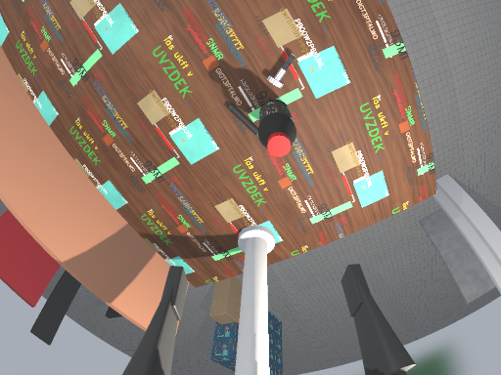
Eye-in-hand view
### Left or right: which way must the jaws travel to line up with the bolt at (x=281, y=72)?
right

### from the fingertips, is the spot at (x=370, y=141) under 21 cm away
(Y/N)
N

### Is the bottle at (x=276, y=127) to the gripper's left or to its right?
right

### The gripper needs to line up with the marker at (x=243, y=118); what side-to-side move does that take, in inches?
0.8 in to the left

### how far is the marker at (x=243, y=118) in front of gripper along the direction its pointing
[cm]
around 35.9 cm

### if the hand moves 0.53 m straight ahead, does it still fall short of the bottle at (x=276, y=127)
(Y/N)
N

